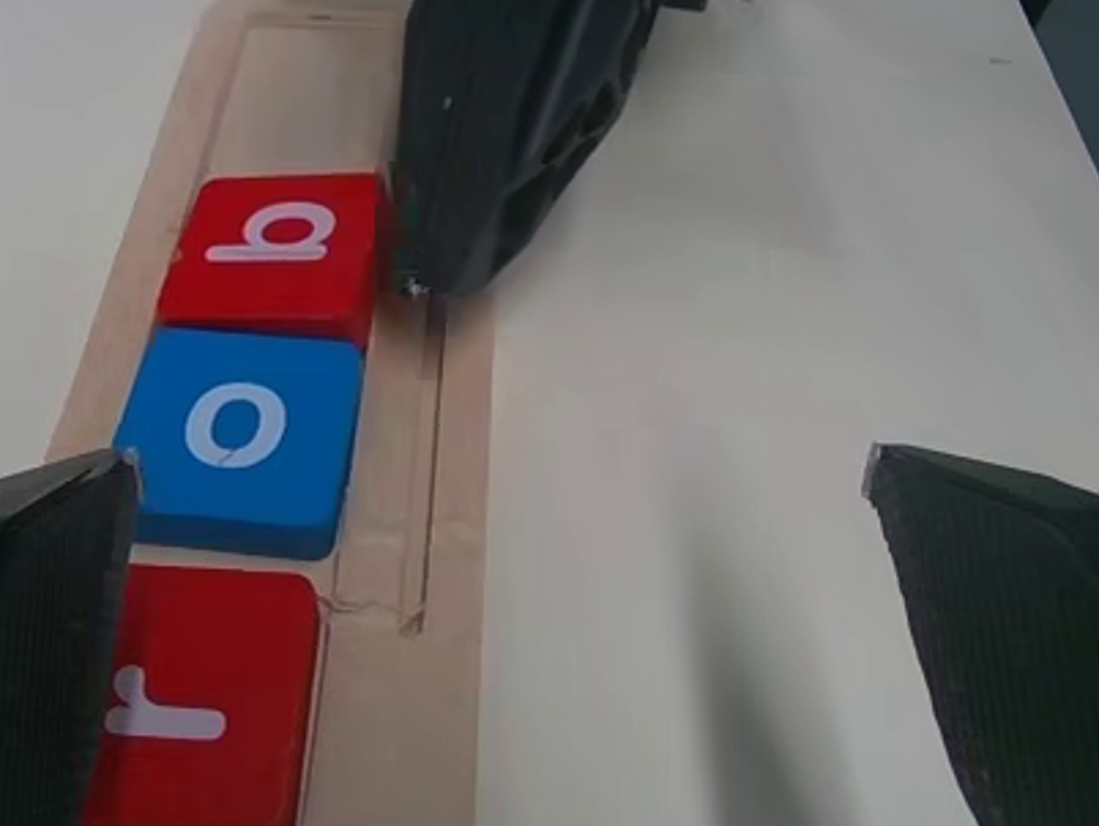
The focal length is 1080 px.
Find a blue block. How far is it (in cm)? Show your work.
Location: (239, 422)
Edges: (117, 427), (348, 454)
Apparent size = sqrt((348 - 117)^2 + (454 - 427)^2) = 233 px
Physical size ≈ 3.1 cm
Depth = focal length * physical size / apparent size = 1080 * 3.1 / 233 = 14.4 cm
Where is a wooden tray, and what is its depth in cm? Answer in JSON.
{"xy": [288, 86], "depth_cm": 20.0}
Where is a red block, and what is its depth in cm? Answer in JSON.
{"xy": [220, 646], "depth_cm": 12.4}
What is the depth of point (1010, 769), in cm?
8.2
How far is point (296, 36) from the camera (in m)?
0.209
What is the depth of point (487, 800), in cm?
12.5
